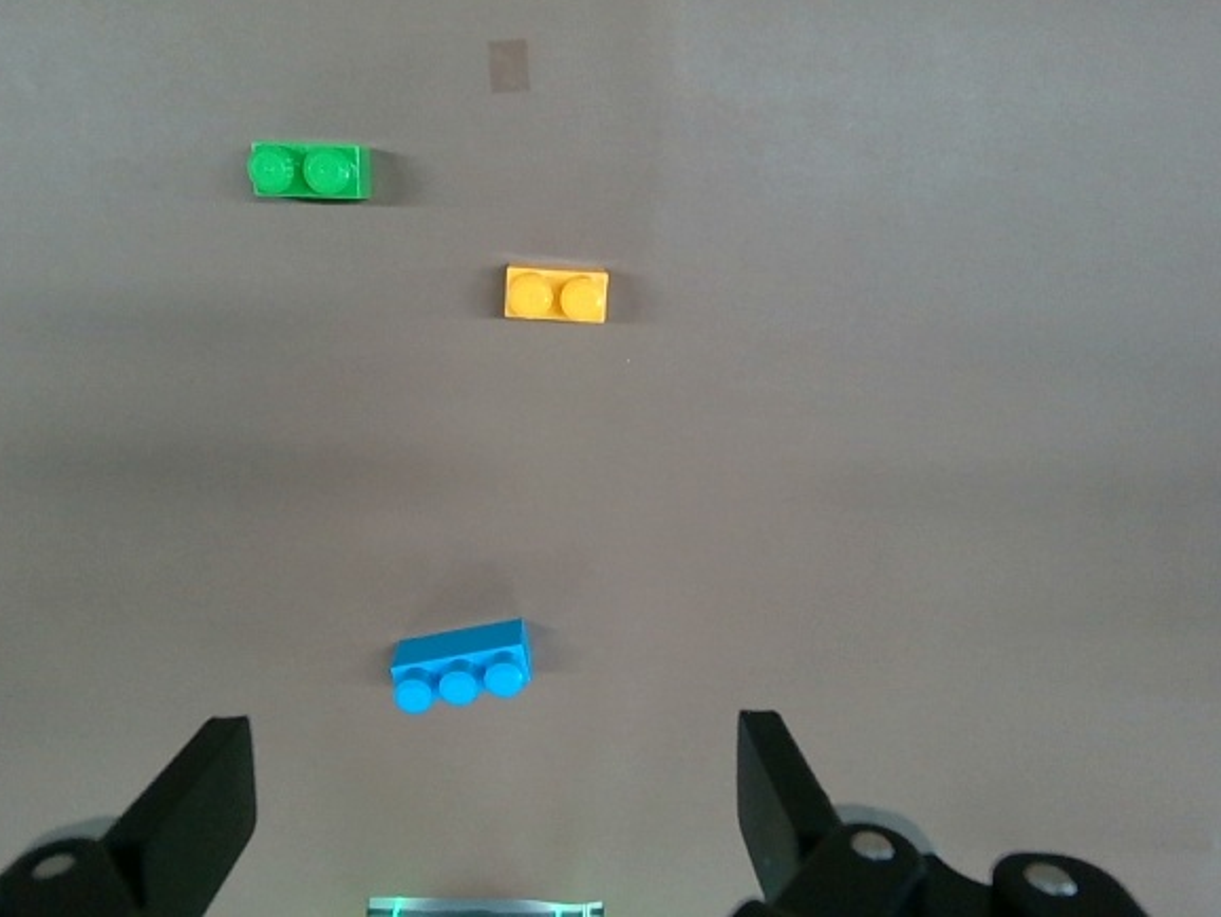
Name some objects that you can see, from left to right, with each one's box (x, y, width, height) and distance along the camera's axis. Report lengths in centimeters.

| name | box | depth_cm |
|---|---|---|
| green toy brick | [247, 139, 125, 62] | 47.0 |
| blue toy brick | [391, 619, 141, 95] | 56.6 |
| yellow toy brick | [505, 264, 103, 59] | 50.3 |

